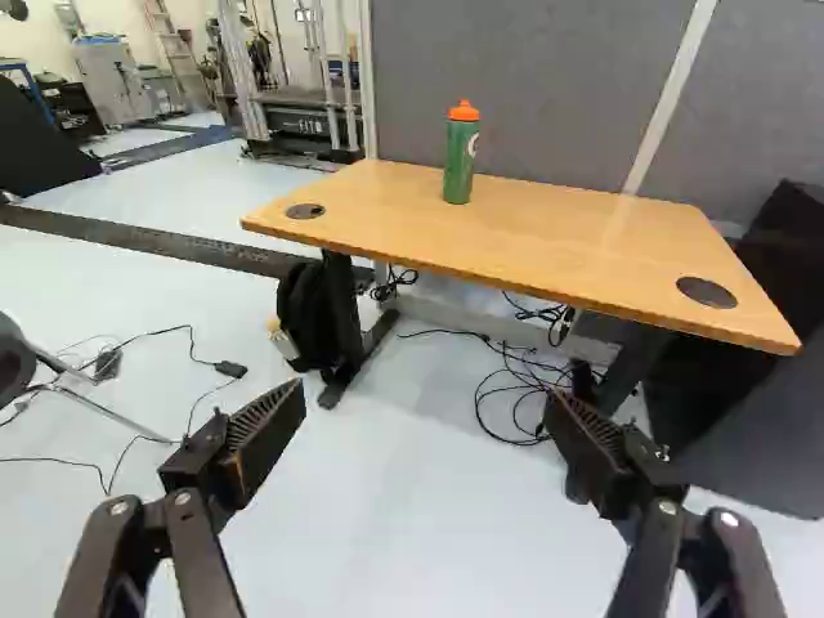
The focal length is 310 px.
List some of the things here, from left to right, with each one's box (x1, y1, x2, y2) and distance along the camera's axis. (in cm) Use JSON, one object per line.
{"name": "gray metal cabinet", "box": [72, 42, 156, 126], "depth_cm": 386.0}
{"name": "metal ladder", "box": [142, 0, 210, 111], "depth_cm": 516.4}
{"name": "black power adapter", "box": [214, 360, 248, 379], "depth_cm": 121.8}
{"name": "black backpack", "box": [277, 261, 340, 372], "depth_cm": 106.0}
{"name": "gray partition panel", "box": [372, 0, 693, 191], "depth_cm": 82.9}
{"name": "green water bottle", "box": [443, 99, 480, 205], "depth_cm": 68.8}

